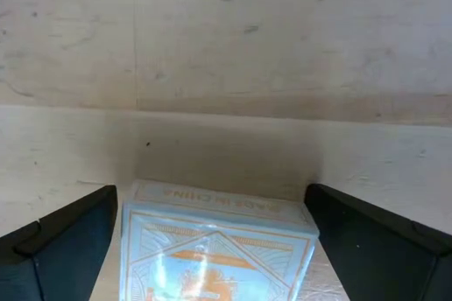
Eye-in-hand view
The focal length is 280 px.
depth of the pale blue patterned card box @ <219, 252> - 3.5 in
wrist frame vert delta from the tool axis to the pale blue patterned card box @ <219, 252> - 0.3 in down
